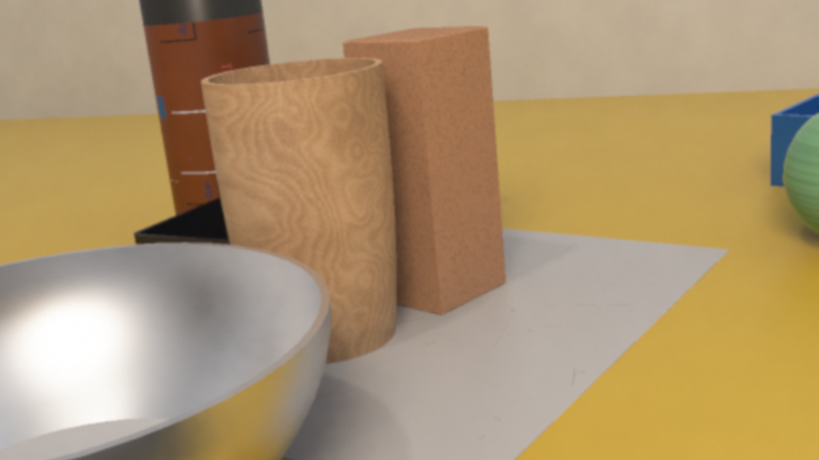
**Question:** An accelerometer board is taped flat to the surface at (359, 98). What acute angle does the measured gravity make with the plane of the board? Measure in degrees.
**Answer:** 0

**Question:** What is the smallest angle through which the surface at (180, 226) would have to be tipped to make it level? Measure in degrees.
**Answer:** 90

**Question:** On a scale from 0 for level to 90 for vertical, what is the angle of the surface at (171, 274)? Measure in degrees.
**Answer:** 76

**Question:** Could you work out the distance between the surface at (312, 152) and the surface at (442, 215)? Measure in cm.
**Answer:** 7.7

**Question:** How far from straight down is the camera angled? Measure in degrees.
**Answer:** 74

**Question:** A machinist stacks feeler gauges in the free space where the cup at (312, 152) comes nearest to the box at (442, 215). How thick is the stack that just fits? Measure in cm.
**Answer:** 0.6

